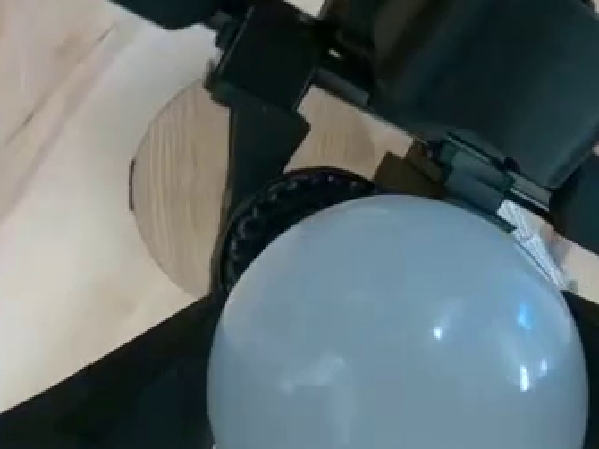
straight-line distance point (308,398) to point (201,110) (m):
0.295
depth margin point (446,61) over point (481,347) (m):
0.024
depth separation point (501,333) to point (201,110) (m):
0.276
